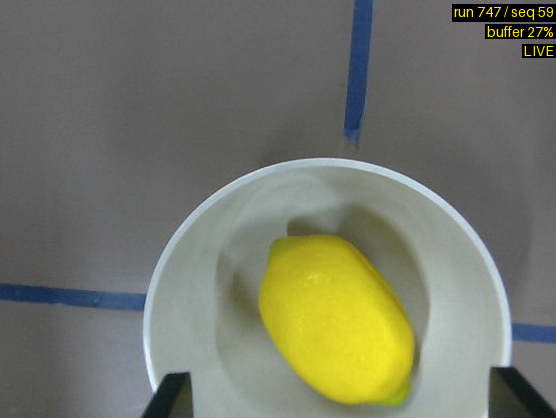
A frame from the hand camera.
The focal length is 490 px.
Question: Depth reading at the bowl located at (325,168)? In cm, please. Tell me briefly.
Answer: About 19 centimeters.

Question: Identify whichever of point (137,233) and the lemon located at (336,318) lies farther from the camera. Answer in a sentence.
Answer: Point (137,233) is further away.

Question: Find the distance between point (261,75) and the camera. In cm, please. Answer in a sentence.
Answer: It's roughly 26 centimeters from the lens.

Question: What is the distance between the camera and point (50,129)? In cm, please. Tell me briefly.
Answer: Around 28 centimeters.

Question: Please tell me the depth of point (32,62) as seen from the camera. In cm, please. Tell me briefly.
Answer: Depth: 27 centimeters.

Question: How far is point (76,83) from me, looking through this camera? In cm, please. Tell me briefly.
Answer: 27 centimeters from the camera.

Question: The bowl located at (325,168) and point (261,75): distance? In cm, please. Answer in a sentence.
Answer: That's roughly 9 centimeters.

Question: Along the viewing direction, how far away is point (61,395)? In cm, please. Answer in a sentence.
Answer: The camera is 29 centimeters from point (61,395).

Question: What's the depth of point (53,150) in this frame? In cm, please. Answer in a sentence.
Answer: It's 28 centimeters away.

